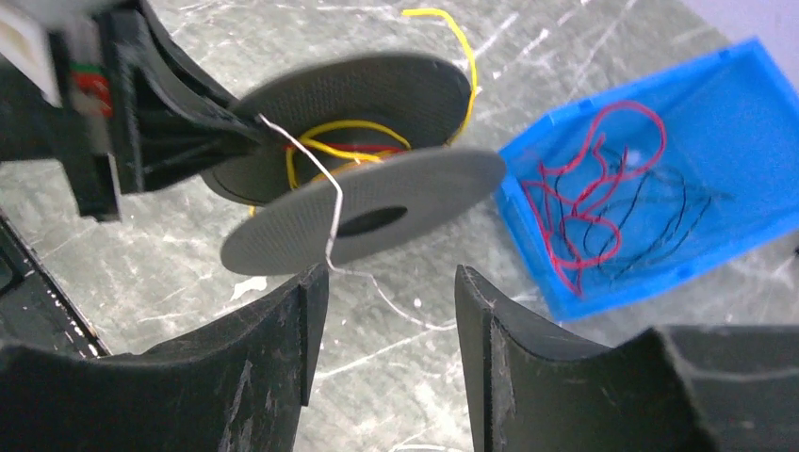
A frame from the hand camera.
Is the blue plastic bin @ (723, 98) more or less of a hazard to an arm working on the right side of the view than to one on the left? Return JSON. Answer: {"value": "more"}
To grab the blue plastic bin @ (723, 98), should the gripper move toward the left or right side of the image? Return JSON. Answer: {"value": "right"}
